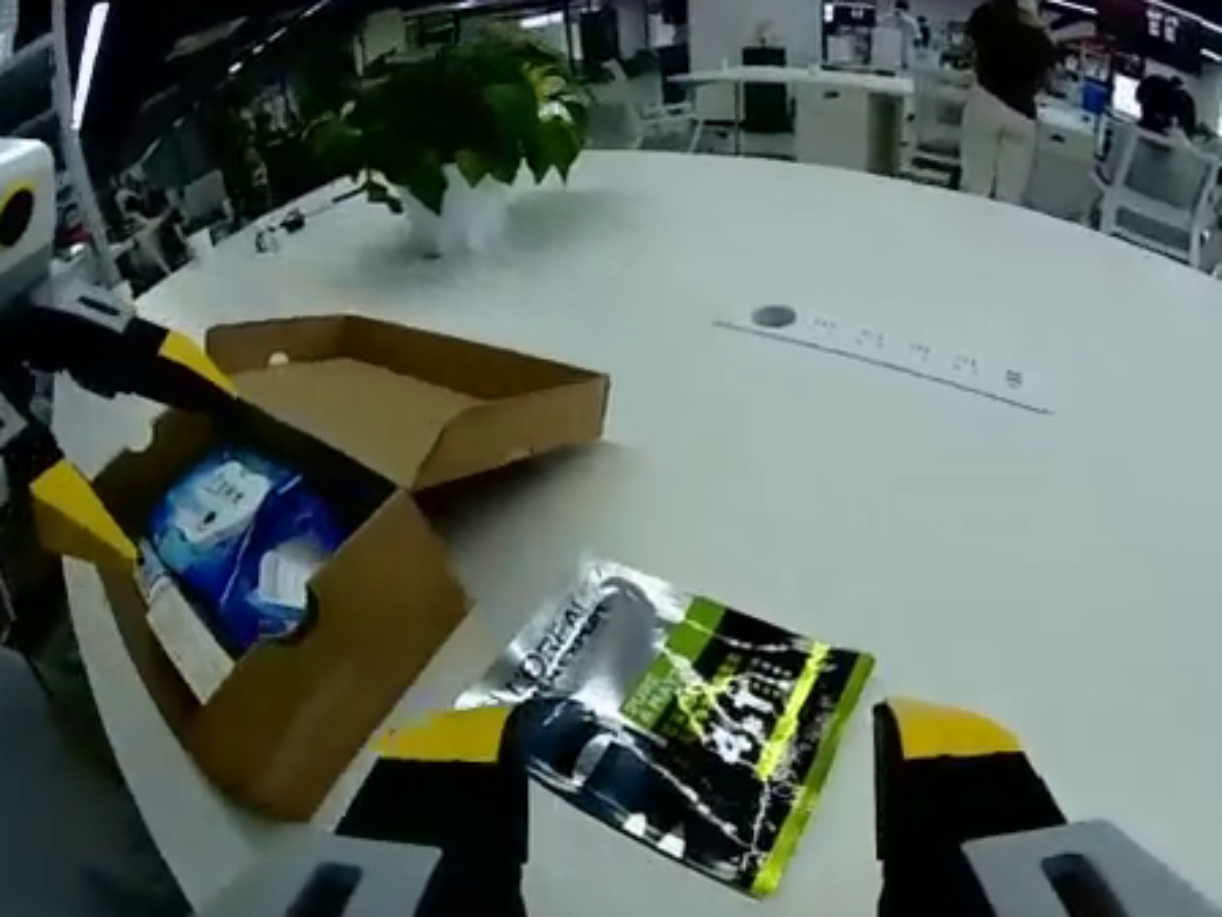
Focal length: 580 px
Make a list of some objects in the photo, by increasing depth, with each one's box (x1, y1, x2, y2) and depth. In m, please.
black green snack pouch: [460, 561, 874, 898]; 0.229 m
blue plastic package: [150, 449, 348, 653]; 0.261 m
brown cardboard box: [95, 316, 607, 819]; 0.323 m
green potted plant: [308, 35, 591, 256]; 0.532 m
white office chair: [904, 71, 969, 185]; 2.275 m
white desk: [672, 65, 914, 177]; 2.562 m
white office chair: [604, 60, 702, 152]; 2.678 m

